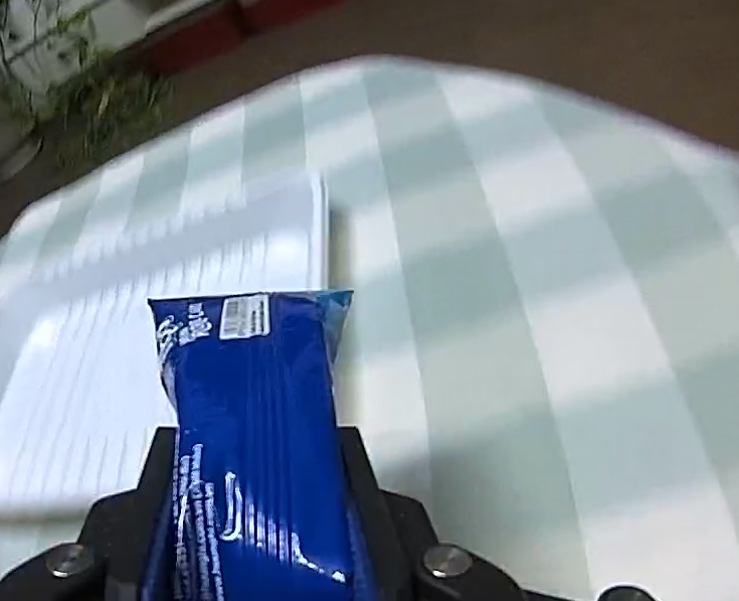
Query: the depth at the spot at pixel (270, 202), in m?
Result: Somewhere near 0.358 m.
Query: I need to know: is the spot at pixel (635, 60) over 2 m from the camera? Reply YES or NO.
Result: NO
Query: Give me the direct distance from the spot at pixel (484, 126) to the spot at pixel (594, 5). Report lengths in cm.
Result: Somewhere around 118.7 cm.
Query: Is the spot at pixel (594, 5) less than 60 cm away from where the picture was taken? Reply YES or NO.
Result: NO
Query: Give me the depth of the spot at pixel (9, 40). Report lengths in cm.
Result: It's about 175.8 cm away.
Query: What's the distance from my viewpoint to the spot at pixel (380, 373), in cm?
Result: The camera is 27.2 cm from the spot at pixel (380, 373).
